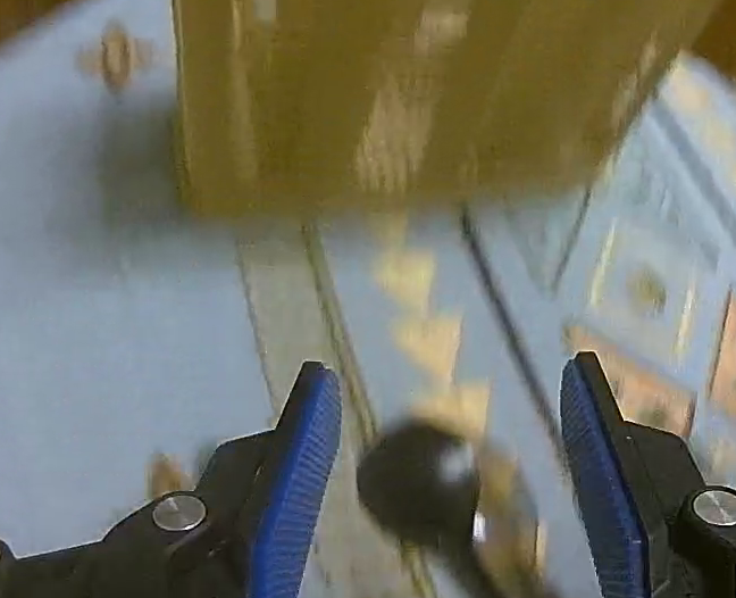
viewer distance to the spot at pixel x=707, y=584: 6.9 cm
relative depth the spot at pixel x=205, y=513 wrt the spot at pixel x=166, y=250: -16.1 cm
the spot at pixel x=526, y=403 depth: 23.6 cm
